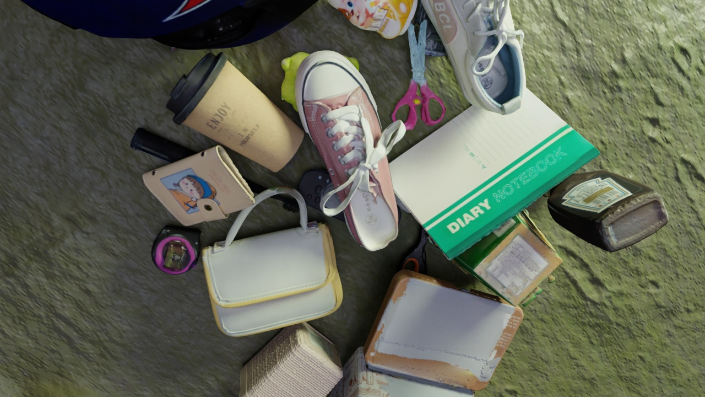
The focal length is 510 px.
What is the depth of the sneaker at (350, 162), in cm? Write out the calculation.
Opposite edges: (332, 51), (379, 250)
True size across the line of sight ≈ 22.9 cm
Apparent size = √((379 − 332)² + (250 − 51)²) = 204 px
Depth = focal length × true size ÷ apparent size = 510 × 22.9 ÷ 204 = 57.2 cm
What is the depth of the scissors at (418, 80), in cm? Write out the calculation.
Opposite edges: (411, 24), (433, 125)
True size across the line of sight ≈ 12.5 cm
Apparent size = √((433 − 411)² + (125 − 24)²) = 103 px
Depth = focal length × true size ÷ apparent size = 510 × 12.5 ÷ 103 = 61.9 cm
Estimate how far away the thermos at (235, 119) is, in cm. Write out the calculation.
Opposite edges: (183, 75), (279, 170)
True size across the line of sight ≈ 15.1 cm
Apparent size = √((279 − 183)² + (170 − 75)²) = 135 px
Depth = focal length × true size ÷ apparent size = 510 × 15.1 ÷ 135 = 57.0 cm
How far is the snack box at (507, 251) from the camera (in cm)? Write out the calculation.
Opposite edges: (456, 264), (528, 212)
True size across the line of sight ≈ 10.8 cm
Apparent size = √((528 − 456)² + (264 − 212)²) = 89 px
Depth = focal length × true size ÷ apparent size = 510 × 10.8 ÷ 89 = 61.9 cm
